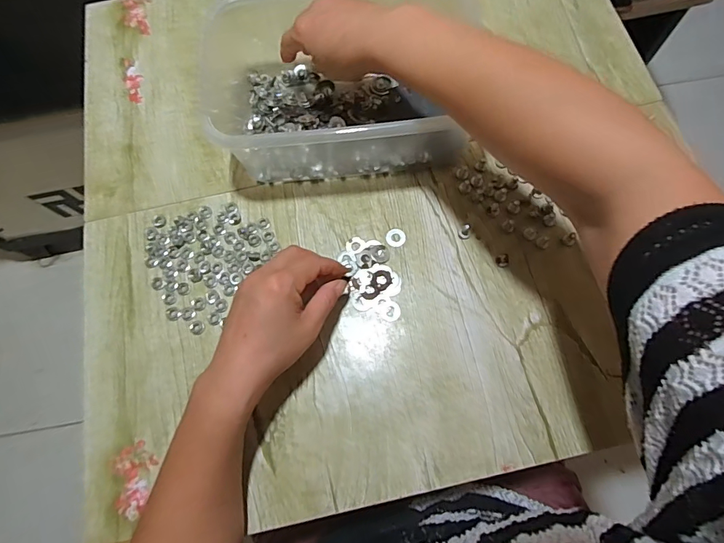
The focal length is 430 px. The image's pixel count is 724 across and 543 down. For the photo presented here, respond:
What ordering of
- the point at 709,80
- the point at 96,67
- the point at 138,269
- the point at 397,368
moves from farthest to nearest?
the point at 709,80 → the point at 96,67 → the point at 138,269 → the point at 397,368

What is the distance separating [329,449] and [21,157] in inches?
37.96

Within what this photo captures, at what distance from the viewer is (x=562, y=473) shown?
48.8 cm

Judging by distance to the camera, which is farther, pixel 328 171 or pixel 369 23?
pixel 328 171

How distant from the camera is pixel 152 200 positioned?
433mm

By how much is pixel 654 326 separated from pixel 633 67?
0.377 metres

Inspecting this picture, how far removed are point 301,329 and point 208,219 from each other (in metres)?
0.172

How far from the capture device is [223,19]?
1.634 ft

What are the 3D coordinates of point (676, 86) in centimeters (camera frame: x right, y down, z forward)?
(93.3, -54.9, 123.8)

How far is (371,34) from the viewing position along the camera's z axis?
0.317m

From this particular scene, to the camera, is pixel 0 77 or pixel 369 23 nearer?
pixel 369 23

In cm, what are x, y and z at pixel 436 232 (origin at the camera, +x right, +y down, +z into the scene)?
(7.1, -3.7, 40.4)

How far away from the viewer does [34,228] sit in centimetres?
90.6

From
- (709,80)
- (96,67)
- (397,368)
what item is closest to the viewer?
(397,368)

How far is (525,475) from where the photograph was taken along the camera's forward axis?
0.457 m

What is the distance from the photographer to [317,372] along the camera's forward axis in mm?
372

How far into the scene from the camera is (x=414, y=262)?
0.398m

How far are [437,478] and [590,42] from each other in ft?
1.539

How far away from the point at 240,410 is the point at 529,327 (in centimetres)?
24.7

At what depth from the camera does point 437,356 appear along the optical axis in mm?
371

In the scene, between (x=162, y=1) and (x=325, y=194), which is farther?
(x=162, y=1)

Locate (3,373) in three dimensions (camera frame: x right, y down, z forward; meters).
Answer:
(-0.725, 0.206, 0.883)

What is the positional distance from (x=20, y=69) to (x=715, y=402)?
1.236 m
